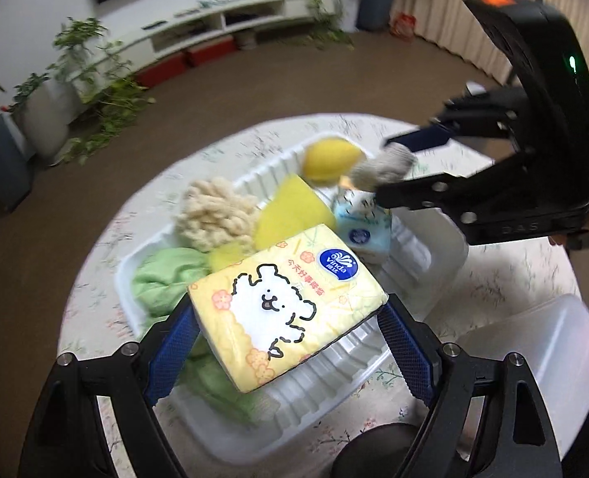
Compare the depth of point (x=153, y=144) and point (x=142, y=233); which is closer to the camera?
Point (x=142, y=233).
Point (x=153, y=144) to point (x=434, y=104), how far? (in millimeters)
1524 mm.
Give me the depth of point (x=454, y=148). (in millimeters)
300 mm.
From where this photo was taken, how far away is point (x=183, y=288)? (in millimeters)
139 mm.
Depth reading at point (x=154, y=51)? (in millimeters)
1005 mm.
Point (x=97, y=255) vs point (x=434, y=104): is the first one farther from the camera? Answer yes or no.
No.
